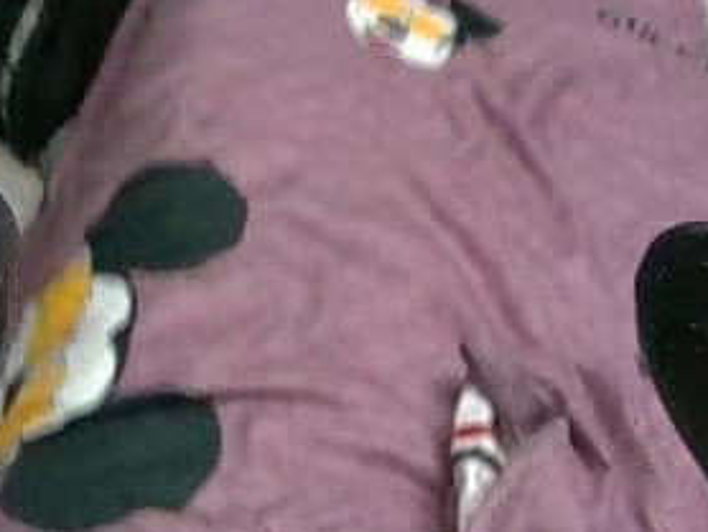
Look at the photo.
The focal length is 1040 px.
In terms of depth, which comes first from the camera: pixel (309, 47) or pixel (446, 383)? Answer: pixel (446, 383)
Which object lies further away from the lens, pixel (380, 360) or pixel (513, 518)? Answer: pixel (380, 360)
Can you tell how far pixel (490, 436) is from the camera, in centimetres? Answer: 45.3
Calculate the distance from pixel (446, 383) to pixel (309, 47). Measure in centimetres. Answer: 30.2
I'm trying to figure out if pixel (413, 352) or pixel (388, 92) is closer to the camera. Which? Answer: pixel (413, 352)
